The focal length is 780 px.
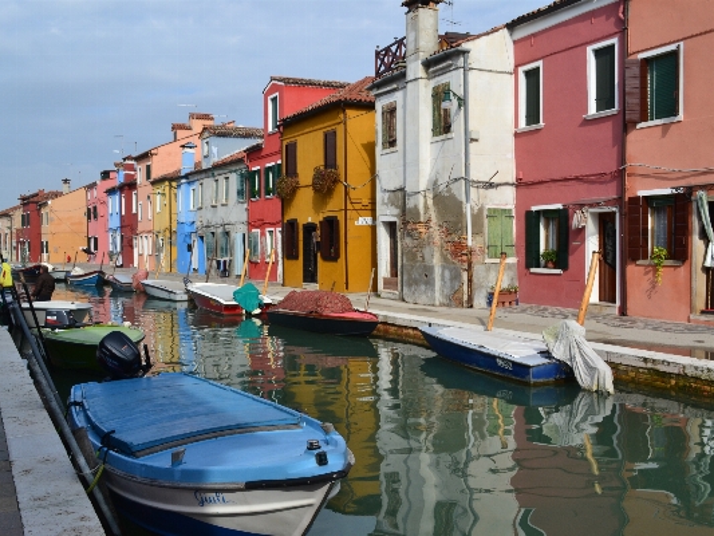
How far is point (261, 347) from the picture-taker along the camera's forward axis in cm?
1675

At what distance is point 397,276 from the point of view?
72.7 ft

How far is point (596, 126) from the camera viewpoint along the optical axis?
16.3 metres

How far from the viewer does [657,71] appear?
1495 cm

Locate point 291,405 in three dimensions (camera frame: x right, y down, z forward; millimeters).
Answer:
(-923, 1931, 10978)

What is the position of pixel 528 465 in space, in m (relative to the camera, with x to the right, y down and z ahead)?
(1.75, 2.02, 7.96)

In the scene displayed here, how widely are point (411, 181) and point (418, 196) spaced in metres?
0.51

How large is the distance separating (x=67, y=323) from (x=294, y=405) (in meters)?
6.17

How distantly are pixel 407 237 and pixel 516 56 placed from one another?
5.28m

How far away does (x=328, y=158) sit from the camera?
83.8 feet

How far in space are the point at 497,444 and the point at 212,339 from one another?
35.1 ft

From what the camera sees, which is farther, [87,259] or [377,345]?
[87,259]

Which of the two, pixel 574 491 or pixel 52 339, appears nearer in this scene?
pixel 574 491

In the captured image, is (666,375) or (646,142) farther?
(646,142)

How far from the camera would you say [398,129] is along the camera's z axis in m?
21.1

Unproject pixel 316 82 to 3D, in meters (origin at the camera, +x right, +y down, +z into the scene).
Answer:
(-1.52, -7.03, 29.58)

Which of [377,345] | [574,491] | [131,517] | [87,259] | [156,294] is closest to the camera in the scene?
[131,517]

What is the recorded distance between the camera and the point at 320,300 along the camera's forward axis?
18102mm

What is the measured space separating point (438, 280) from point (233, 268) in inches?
683

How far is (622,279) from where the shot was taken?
15801 mm

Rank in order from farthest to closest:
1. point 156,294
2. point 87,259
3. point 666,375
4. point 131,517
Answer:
point 87,259, point 156,294, point 666,375, point 131,517

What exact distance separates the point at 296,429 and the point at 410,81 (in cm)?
1528

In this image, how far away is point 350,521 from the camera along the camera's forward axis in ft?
21.1
